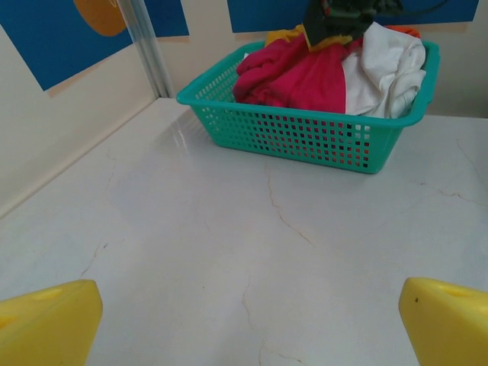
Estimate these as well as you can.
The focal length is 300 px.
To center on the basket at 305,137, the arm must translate right.
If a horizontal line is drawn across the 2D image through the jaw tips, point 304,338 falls below it.
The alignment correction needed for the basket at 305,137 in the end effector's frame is 8.0 centimeters to the right and 5.1 centimeters down.
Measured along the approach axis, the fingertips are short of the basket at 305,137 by 33.0 centimeters.
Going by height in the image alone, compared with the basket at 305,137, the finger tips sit lower.
